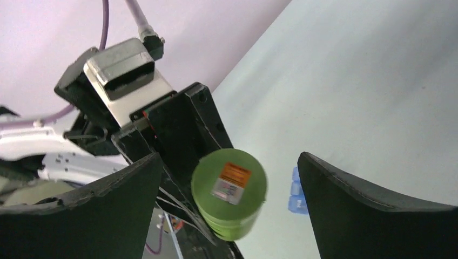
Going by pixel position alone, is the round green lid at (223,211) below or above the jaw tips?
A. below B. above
A
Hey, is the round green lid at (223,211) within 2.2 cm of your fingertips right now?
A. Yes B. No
B
